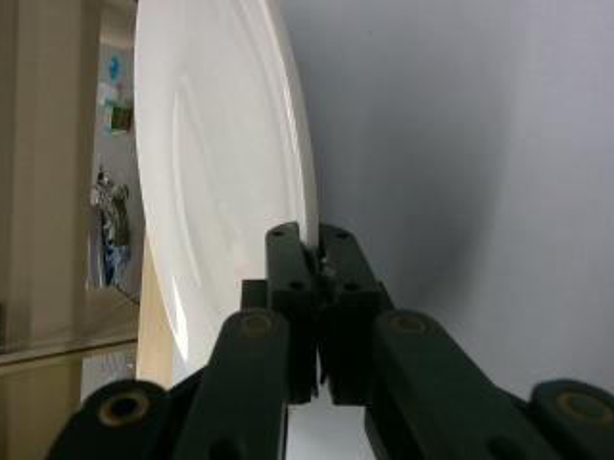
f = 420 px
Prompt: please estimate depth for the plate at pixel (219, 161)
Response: 19.2 cm.

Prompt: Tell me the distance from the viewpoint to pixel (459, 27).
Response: 13.4 cm.

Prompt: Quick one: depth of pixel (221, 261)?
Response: 20.3 cm.

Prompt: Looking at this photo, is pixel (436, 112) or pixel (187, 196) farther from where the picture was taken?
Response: Pixel (187, 196).

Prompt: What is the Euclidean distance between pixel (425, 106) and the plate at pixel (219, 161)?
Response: 9.5 cm.

